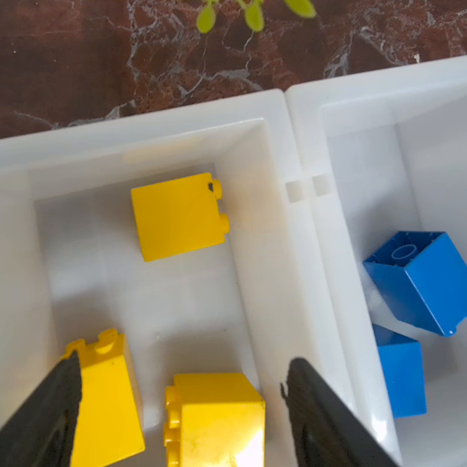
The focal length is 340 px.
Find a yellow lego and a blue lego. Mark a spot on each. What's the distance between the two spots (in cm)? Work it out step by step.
Yellow lego: pixel (213, 403), depth ~ 15.2 cm
Blue lego: pixel (418, 271), depth ~ 17.2 cm
Difference in the image plane ~ 11.7 cm
Depth difference = 17.2 - 15.2 = 2.0 cm
Distance = sqrt(difference in the image plane**2 + depth difference**2) = sqrt(11.7**2 + 2.0**2) = 11.9 cm
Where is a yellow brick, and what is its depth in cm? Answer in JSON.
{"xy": [109, 439], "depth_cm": 14.3}
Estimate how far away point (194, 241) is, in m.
0.16
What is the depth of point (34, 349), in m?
0.14
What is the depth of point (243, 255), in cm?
17.2
